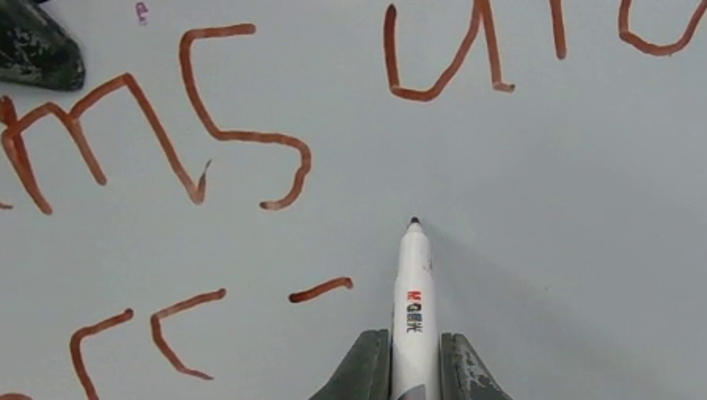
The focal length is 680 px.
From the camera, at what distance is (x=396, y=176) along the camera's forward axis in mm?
190

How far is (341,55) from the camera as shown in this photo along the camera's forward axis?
185mm

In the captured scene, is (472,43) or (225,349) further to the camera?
(225,349)

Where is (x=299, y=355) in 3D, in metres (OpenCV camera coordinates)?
(-0.016, 0.046, 0.203)

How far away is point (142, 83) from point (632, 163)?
13.6cm

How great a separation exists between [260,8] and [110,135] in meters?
0.052

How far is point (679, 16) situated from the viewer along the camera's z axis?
0.584ft

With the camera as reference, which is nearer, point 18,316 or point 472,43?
point 472,43

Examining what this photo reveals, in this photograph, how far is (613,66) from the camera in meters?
0.182

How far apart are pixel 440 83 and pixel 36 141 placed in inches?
4.26

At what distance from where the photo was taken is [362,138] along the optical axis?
18.9 centimetres

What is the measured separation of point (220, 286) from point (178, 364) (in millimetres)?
29

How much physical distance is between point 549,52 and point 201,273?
0.375ft

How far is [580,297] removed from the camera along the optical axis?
7.76 inches

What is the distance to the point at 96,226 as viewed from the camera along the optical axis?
195 mm

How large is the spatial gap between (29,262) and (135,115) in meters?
0.052

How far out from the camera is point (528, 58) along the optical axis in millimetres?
183

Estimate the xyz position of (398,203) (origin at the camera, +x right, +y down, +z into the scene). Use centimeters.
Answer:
(1.3, 0.1, 19.2)

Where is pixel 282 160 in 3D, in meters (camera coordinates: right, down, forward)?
(-0.019, -0.011, 0.190)

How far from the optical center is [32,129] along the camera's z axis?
0.189m
